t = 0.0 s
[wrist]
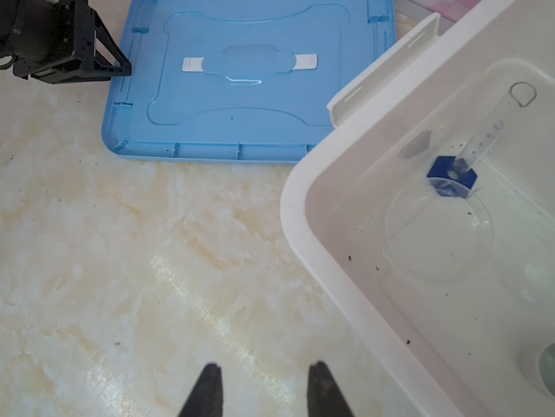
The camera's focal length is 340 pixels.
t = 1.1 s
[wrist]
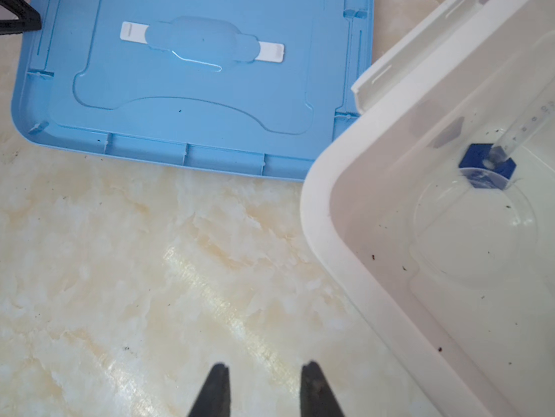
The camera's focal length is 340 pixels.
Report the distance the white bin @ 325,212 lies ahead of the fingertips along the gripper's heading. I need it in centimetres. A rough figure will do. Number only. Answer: 6
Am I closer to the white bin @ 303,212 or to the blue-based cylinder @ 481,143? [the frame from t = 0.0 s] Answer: white bin
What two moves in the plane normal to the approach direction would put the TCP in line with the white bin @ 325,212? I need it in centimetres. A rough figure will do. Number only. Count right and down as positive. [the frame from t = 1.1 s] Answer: +3, -1
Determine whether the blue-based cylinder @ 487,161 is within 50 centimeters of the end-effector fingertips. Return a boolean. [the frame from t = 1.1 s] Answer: true
